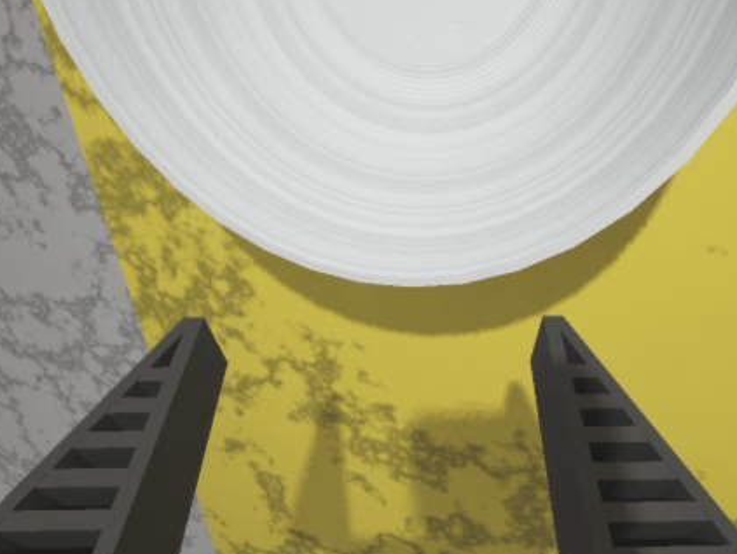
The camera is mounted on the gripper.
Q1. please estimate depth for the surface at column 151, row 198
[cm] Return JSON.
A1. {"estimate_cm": 27.2}

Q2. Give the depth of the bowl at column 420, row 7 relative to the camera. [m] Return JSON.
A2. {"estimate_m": 0.176}

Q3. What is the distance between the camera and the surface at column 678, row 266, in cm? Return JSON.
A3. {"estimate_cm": 18.3}

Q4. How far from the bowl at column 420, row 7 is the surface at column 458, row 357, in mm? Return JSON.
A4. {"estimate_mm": 149}

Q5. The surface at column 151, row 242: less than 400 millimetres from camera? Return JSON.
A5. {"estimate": true}

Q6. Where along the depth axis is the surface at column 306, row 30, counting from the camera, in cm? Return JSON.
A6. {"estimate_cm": 19.2}

